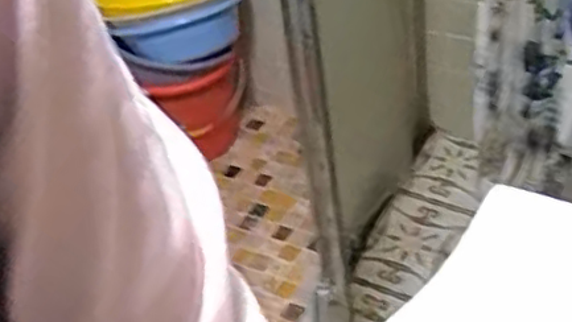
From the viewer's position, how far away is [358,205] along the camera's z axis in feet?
7.053

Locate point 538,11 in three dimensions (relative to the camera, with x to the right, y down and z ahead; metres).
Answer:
(0.213, -0.126, 0.609)

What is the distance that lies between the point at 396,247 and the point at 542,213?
1.242 meters

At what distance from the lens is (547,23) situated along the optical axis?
0.611 meters

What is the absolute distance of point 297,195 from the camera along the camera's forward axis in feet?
6.951

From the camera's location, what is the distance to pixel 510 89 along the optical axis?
2.222 ft

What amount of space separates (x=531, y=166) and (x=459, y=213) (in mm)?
1296

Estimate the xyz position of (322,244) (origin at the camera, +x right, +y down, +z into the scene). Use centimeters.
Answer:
(9.2, 19.3, 178.2)

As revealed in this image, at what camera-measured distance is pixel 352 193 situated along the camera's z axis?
2.160 meters

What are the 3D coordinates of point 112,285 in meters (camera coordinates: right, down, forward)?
(-0.055, 0.040, 0.260)

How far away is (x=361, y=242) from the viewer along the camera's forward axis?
1869mm

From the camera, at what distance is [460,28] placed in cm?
201.5

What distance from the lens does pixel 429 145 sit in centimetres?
215.8

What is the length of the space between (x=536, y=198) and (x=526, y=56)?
12.7 centimetres

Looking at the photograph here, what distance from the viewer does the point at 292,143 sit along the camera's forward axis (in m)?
2.324

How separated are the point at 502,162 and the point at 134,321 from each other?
526 mm

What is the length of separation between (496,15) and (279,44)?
1609 mm
